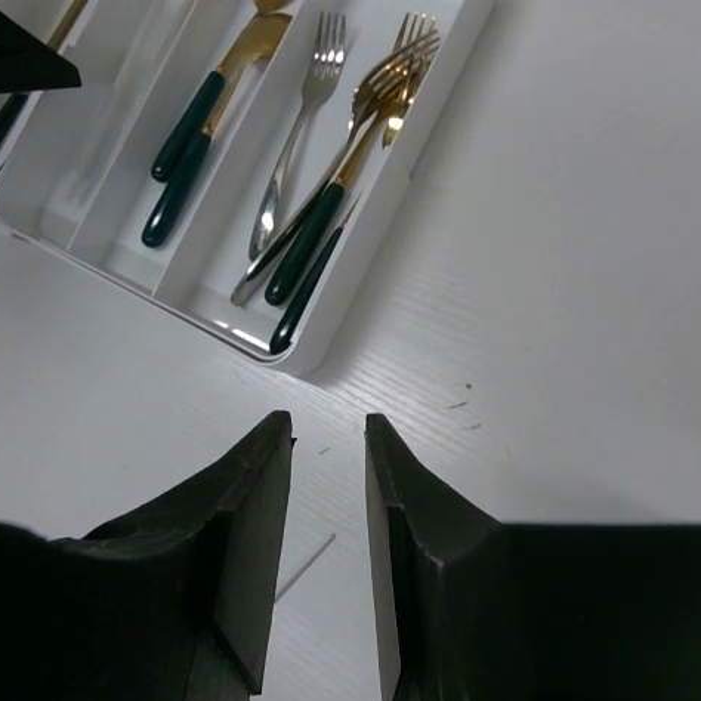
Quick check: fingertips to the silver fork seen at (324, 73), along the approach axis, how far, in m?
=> 0.289
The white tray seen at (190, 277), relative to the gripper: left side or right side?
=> left
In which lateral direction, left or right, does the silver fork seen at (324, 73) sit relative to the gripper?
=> left
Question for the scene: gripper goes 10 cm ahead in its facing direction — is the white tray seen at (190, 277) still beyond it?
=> Yes
